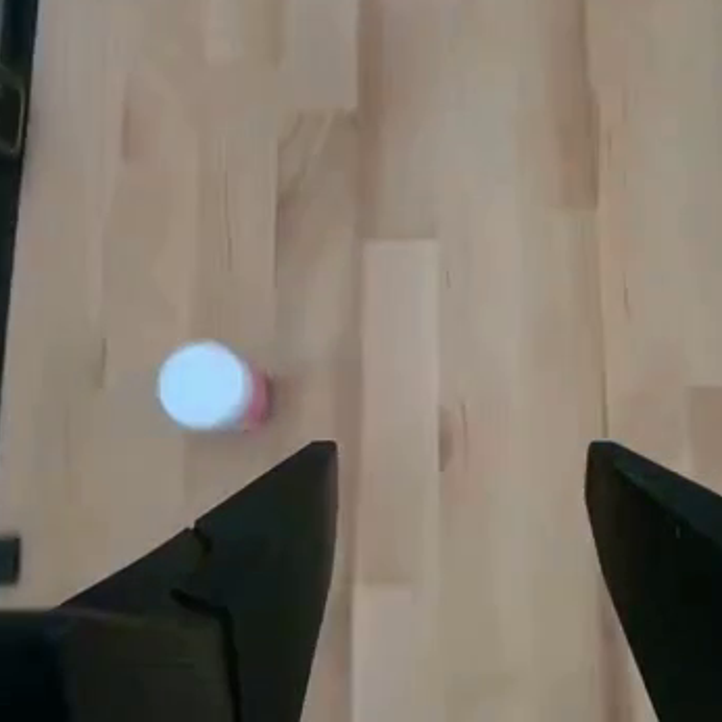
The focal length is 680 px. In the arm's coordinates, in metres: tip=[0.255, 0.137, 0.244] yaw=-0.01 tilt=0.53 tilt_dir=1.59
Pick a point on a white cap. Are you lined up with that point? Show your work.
White cap: at (205, 387)
Going straight down, the gripper lands at: (432, 468)
Error right in the image ≈ -0.100 m
Error up in the image ≈ 0.034 m
Image right, in the arm's axes = (cos(yaw), sin(yaw)) = (cos(-0.01), sin(-0.01)) = (1.000, -0.010)
Image up, in the arm's axes = (-sin(yaw), cos(yaw)) = (0.010, 1.000)
Move = error right × image right + error up × image up = -0.100 × (1.000, -0.010) + 0.034 × (0.010, 1.000) = (-0.100, 0.035) m
New position = tip + move = (0.255, 0.137) + (-0.100, 0.035) = (0.155, 0.172) m
Length of the move = √((-0.100)² + 0.035²) = 0.106 m
Lined up (within 0.02 m)? 0.106 ≥ 0.02, so no
